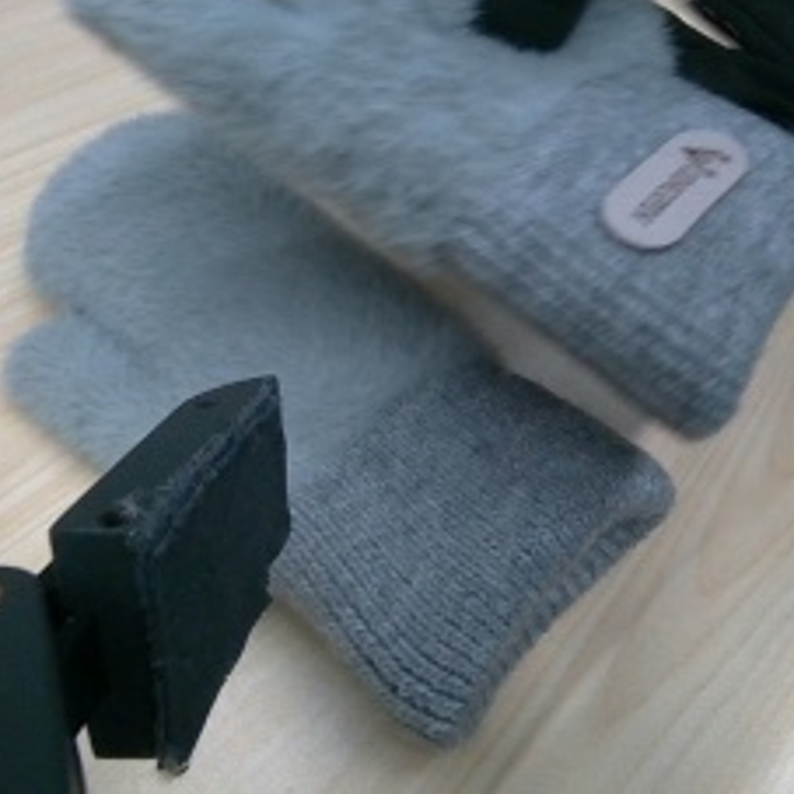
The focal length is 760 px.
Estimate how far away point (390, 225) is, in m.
0.15
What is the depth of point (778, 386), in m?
0.23
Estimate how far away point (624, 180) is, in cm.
15.0
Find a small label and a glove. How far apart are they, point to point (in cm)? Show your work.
Small label: pixel (669, 190), depth ≈ 15.0 cm
Glove: pixel (473, 501), depth ≈ 16.7 cm
Gap across the image ≈ 7.5 cm
Depth gap = 16.7 - 15.0 = 1.7 cm
Total distance = √(gap across the image² + depth gap²) = √(7.5² + 1.7²) = 7.7 cm
